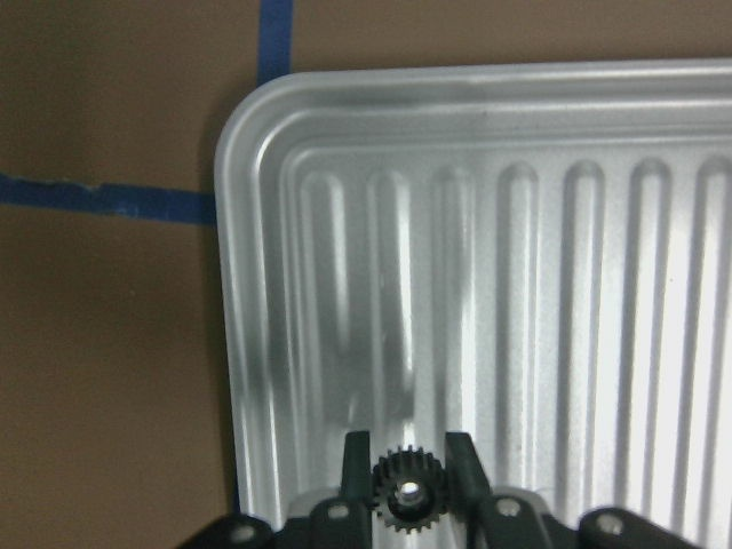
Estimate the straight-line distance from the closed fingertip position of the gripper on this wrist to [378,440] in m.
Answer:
0.021

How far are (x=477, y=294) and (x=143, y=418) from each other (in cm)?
11.9

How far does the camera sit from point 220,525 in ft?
0.351

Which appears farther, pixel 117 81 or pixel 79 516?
pixel 79 516

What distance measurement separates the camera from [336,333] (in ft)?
0.569

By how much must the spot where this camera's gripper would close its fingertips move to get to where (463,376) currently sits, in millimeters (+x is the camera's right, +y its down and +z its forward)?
(20, -25, 15)

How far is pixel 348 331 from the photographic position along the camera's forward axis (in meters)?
0.173

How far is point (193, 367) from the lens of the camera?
17.7 cm

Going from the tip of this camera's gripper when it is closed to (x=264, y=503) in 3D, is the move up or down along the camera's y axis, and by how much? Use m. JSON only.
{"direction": "down", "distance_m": 0.019}

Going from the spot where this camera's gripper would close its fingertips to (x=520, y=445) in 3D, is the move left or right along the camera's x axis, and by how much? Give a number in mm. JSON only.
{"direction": "right", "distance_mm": 40}

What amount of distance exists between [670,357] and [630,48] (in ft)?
0.324

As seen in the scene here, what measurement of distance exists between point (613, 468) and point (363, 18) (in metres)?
0.168

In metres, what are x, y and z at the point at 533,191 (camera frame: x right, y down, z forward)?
(0.052, -0.027, 0.166)

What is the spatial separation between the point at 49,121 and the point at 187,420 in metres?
0.105

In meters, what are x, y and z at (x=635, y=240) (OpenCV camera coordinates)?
(0.085, -0.011, 0.168)

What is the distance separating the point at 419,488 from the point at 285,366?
0.189 feet

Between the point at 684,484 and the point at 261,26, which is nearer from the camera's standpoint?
the point at 261,26

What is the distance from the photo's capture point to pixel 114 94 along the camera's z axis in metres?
0.163

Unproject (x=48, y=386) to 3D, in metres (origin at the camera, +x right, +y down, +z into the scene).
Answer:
(-0.107, 0.037, 0.178)

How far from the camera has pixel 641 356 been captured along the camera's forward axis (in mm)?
174

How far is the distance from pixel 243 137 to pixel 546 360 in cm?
11.9

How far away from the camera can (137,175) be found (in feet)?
0.547

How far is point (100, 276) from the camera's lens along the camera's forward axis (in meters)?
0.172

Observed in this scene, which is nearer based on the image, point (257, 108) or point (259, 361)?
point (257, 108)

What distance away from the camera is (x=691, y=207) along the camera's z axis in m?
0.166
